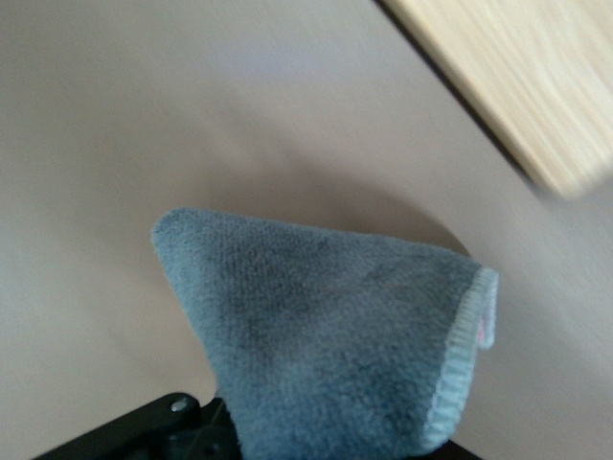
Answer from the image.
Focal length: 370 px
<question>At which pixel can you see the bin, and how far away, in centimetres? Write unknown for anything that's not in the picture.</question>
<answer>unknown</answer>
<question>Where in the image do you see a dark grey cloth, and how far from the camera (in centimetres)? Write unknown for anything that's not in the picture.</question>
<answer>column 326, row 334, 9.1 cm</answer>
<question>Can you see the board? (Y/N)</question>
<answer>Y.</answer>
